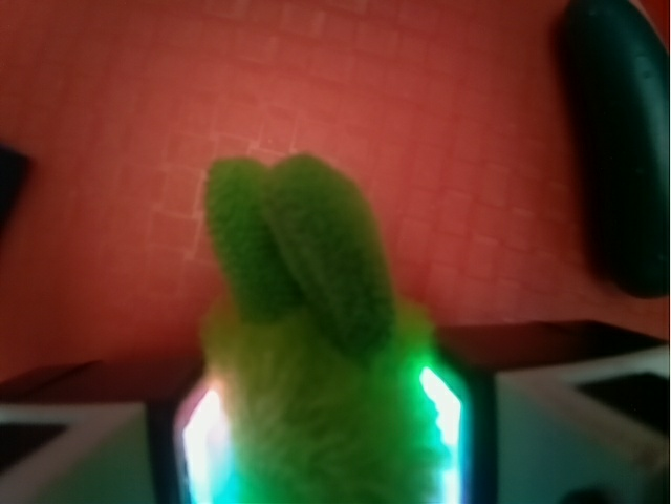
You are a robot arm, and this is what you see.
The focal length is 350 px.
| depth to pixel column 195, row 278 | 7.0 centimeters |
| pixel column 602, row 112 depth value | 6.7 centimeters |
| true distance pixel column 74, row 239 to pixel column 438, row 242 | 7.5 centimeters |
